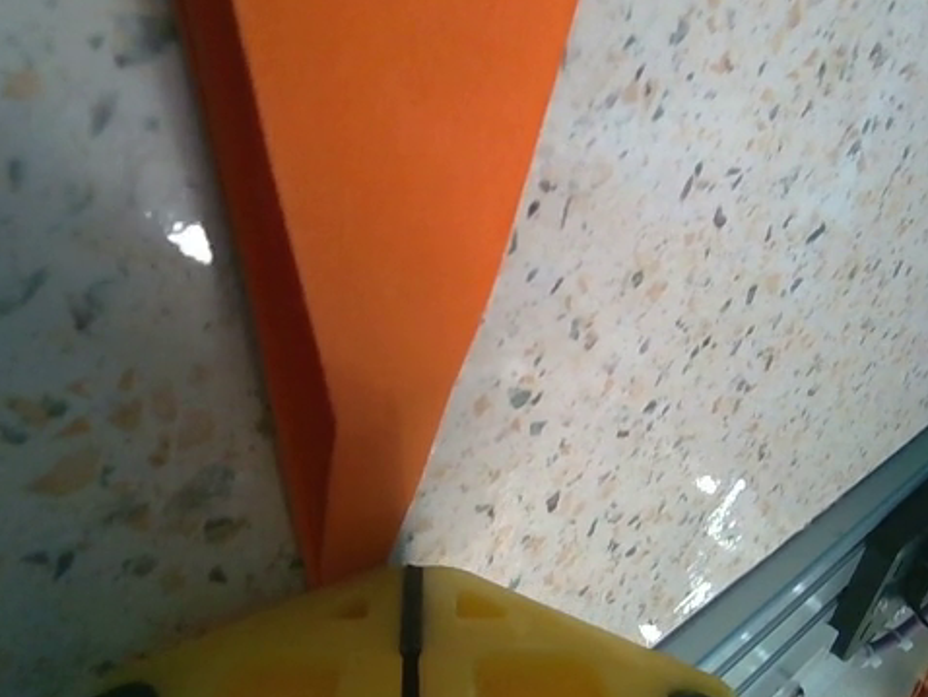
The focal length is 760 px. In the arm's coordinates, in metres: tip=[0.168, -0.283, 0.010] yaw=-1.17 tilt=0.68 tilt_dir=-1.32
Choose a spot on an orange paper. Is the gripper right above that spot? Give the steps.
Orange paper: at (375, 14)
Going straight down, the gripper lands at: (397, 592)
Offset right in the picture ≈ -0.002 m
Offset up in the picture ≈ 0.069 m
Picture right, in the arm's axes = (cos(yaw), sin(yaw)) = (cos(-1.17), sin(-1.17)) = (0.390, -0.921)
Picture up, in the arm's axes = (-sin(yaw), cos(yaw)) = (0.921, 0.390)
Move = offset right · picture right + offset up · picture up = -0.002 · (0.390, -0.921) + 0.069 · (0.921, 0.390) = (0.063, 0.029) m
Goal = tip + move = (0.168, -0.283) + (0.063, 0.029) = (0.231, -0.254) m
Distance to move = √(0.063² + 0.029²) = 0.069 m
Lined up (within 0.02 m)? 0.069 ≥ 0.02, so no
